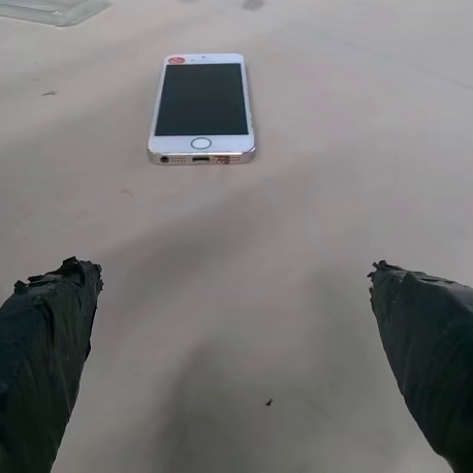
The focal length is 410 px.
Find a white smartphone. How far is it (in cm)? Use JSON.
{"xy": [202, 118], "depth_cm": 23.3}
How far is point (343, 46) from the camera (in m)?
0.31
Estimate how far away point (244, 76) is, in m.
0.27
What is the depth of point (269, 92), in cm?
26.2
